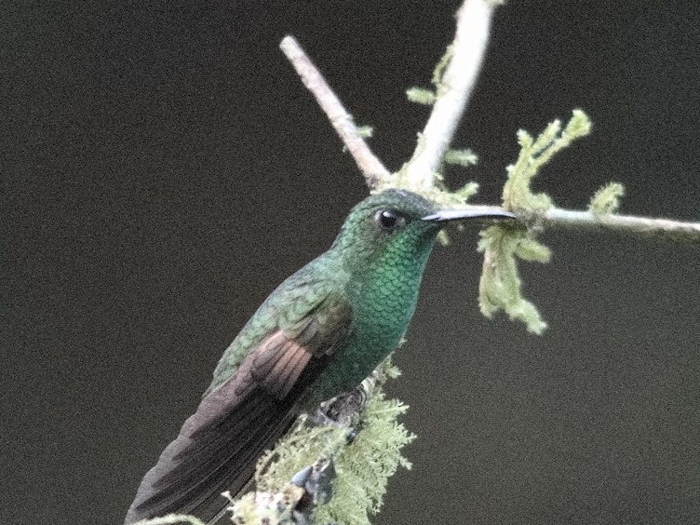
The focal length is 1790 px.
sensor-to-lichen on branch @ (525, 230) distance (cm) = 37
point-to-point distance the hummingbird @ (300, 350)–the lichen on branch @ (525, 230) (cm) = 5
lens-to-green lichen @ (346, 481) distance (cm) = 37
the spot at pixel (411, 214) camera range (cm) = 38
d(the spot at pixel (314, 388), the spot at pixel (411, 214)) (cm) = 4
